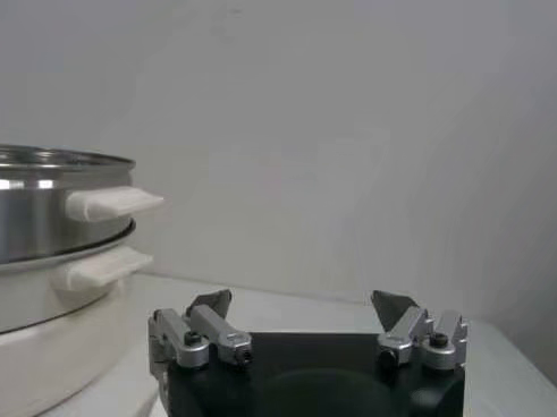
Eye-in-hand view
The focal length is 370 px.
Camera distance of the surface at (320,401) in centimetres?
12.2
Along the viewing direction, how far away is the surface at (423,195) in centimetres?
58.9
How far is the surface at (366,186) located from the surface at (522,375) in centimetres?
33.0
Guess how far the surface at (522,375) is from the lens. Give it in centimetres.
46.0
